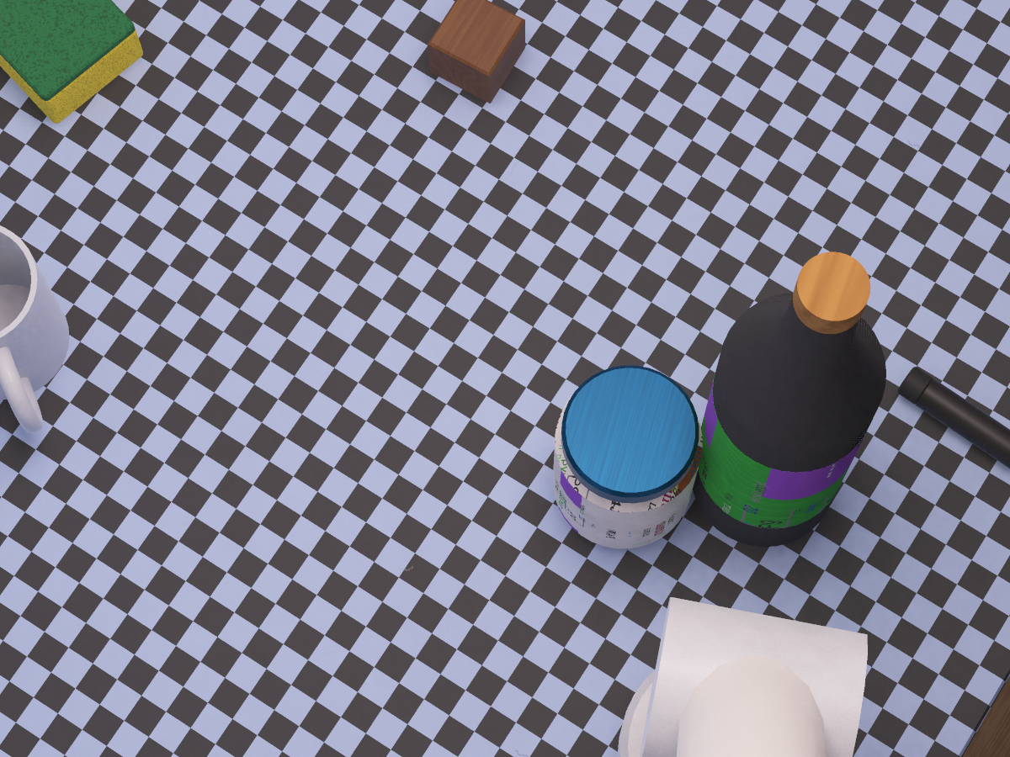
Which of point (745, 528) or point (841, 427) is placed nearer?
point (841, 427)

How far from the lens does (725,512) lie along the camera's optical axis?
48.79 inches

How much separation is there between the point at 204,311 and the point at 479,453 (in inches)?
6.61

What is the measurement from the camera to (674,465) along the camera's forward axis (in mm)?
1180

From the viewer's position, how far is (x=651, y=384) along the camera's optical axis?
1.193 metres

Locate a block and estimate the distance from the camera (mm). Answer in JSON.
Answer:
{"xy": [476, 46], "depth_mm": 1317}

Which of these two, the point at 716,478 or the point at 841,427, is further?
the point at 716,478

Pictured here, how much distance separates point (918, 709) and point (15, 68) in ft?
1.924

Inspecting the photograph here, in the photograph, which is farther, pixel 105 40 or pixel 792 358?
pixel 105 40

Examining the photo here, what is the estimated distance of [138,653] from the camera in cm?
125.9

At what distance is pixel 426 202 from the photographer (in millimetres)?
1332

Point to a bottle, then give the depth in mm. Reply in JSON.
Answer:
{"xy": [790, 405], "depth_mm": 1075}

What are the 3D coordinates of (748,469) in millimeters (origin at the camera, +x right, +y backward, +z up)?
(115, -1150, -43)

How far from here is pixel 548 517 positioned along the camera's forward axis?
4.197 ft

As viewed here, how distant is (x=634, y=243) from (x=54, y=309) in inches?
12.26

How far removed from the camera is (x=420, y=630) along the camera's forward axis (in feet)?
4.140

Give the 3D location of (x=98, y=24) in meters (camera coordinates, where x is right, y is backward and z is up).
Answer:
(-0.220, -1.323, 0.192)

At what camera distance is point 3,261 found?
1279 mm

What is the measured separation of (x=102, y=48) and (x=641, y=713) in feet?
1.510
